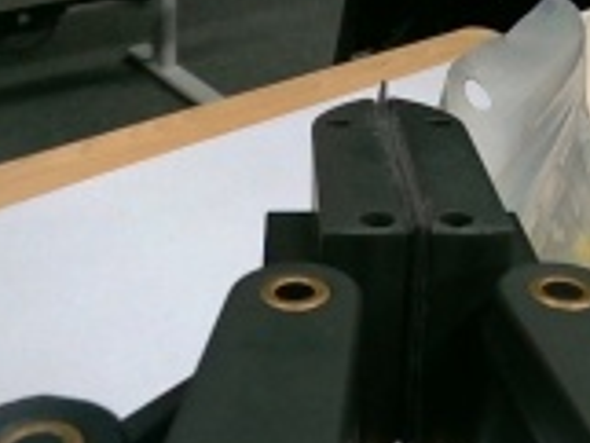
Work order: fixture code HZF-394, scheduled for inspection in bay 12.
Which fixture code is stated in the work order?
The fixture code stated in the work order is HZF-394.

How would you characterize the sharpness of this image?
Soft and somewhat blurry.

Length of the straight line joining the surface at <67, 426> and the white sheet at <38, 349> (m)? Just the number.
0.346

What's the distance to the white sheet at <38, 349> from the camera position (m)? Just the number.
0.389

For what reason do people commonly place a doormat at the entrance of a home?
People commonly place a doormat at the entrance so that dirt and moisture can be wiped from shoes before entering.

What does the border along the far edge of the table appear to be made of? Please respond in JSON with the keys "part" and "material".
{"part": "table border", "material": "wood"}

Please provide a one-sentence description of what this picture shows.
The picture shows a dark gripper with closed jaws above a table with a white surface, with a translucent bag at the right.

